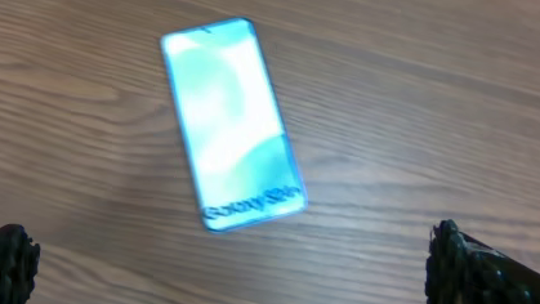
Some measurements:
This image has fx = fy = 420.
grip width for the slim blue-screened phone at (242, 164):
8 centimetres
the slim blue-screened phone at (242, 164) span:
16 centimetres
